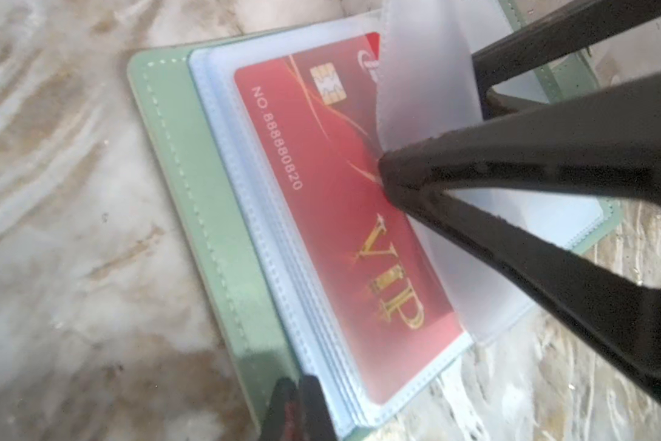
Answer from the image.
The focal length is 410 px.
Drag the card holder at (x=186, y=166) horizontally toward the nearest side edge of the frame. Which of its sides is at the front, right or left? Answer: Left.
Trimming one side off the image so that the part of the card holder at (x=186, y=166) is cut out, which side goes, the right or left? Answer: Left.
